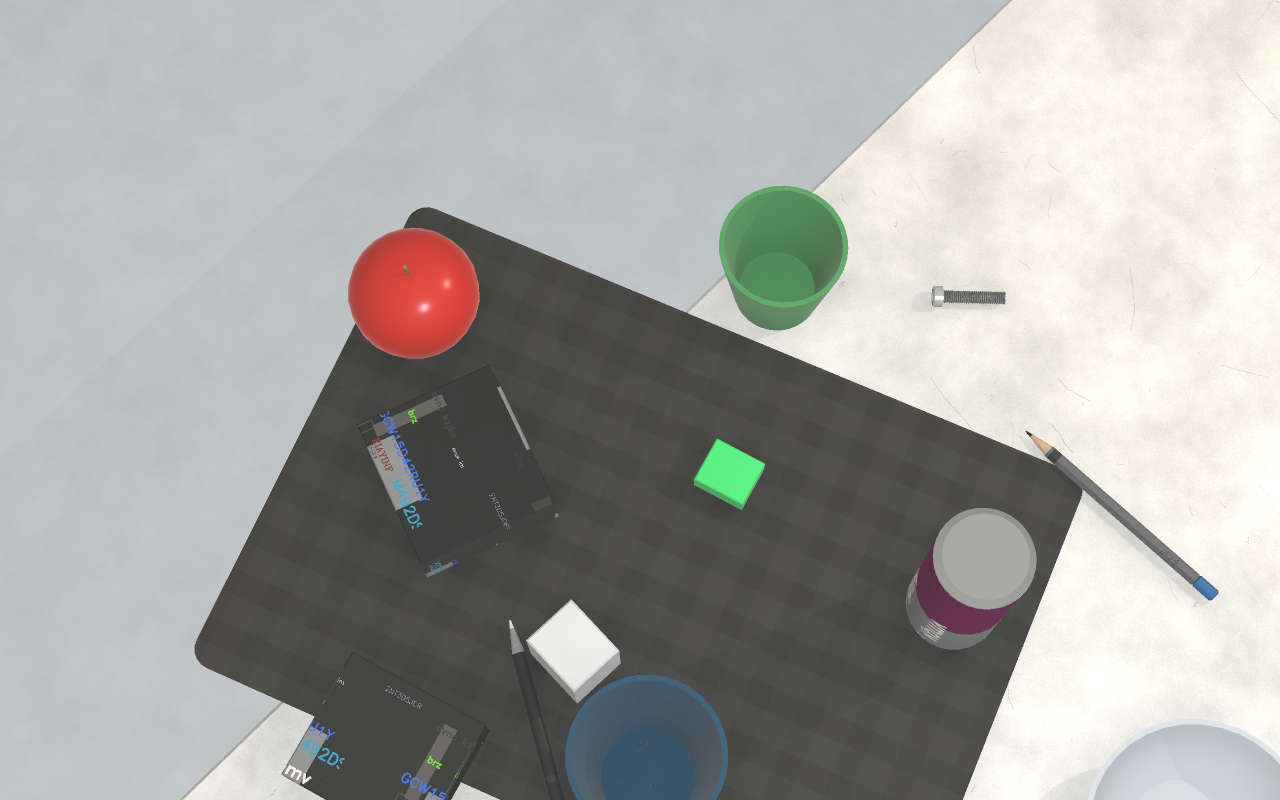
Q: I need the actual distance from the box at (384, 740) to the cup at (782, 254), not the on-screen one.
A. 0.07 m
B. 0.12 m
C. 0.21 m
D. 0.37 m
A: D
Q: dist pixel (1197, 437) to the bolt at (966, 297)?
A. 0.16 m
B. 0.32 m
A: A
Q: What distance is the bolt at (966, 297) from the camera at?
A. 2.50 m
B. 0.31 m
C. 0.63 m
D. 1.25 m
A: D
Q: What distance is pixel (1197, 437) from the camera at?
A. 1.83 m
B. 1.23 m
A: B
